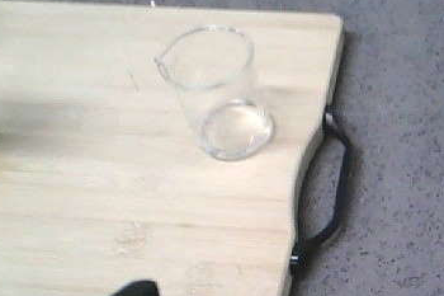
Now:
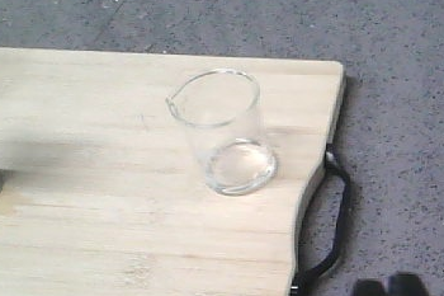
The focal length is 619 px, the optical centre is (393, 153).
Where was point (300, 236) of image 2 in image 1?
[299, 204]
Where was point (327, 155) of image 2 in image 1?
[327, 117]
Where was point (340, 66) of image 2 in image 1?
[339, 20]
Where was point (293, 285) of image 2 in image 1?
[293, 255]
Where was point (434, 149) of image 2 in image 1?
[438, 110]
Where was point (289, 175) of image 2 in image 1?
[287, 139]
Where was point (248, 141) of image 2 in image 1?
[242, 102]
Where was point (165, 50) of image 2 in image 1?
[153, 1]
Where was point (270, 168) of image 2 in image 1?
[267, 131]
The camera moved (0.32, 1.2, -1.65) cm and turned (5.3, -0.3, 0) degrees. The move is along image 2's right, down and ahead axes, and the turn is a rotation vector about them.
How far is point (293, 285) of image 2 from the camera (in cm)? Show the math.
Same point in image 1: (293, 255)
Lens distortion: small
With the camera's turn undone = (293, 255) rotated by (-5.3, 0.3, 0) degrees = (294, 315)
Disparity in y = 315 - 285 = 30 px
Pixels from centre = 315 - 153 = 162 px
Depth = (focal length * move down - pixels from centre * move ahead) / disparity = (619 * 1.2 - 162 * (-1.65)) / 30 = (742.8 - (-267.3)) / 30 = 1010.1 / 30 = 33.7 cm
